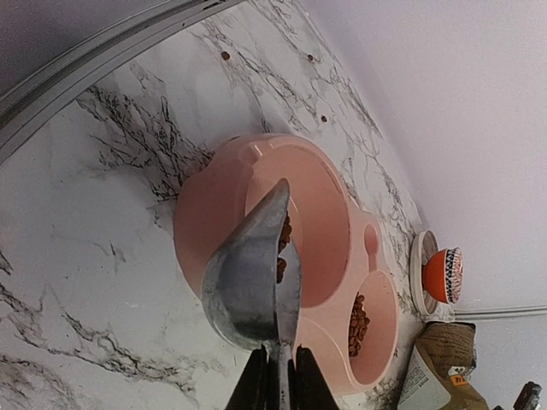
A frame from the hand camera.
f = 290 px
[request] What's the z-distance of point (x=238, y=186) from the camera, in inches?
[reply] 6.7 in
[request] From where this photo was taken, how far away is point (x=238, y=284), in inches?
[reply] 3.9 in
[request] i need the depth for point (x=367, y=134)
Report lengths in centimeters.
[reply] 44.9 cm
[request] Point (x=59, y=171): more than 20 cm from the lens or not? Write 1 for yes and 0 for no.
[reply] 0
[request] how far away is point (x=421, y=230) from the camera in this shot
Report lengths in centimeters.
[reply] 60.8 cm
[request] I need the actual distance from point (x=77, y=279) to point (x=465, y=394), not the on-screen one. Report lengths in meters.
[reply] 0.487 m
